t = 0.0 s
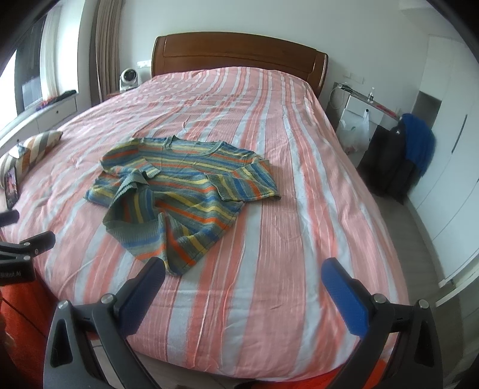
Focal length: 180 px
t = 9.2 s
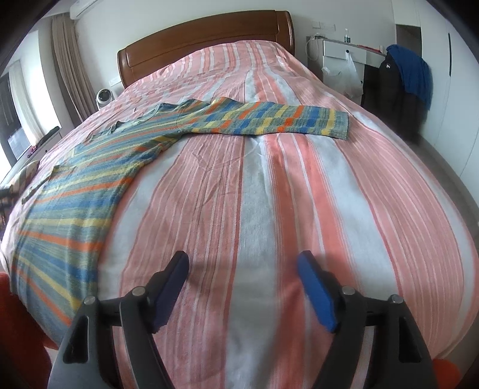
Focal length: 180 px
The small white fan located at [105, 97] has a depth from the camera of 57 in.
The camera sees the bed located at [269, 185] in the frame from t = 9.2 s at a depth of 6 in.
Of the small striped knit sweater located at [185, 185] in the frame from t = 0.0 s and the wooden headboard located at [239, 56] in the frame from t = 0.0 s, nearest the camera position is the small striped knit sweater.
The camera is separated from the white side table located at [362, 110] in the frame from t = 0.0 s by 49 in.
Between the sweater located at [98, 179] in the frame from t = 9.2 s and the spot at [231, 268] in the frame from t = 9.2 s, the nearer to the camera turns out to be the spot at [231, 268] in the frame from t = 9.2 s.
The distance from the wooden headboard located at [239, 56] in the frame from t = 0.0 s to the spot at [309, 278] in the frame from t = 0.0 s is 74 in.
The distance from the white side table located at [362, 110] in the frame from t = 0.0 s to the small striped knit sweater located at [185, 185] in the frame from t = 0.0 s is 66 in.
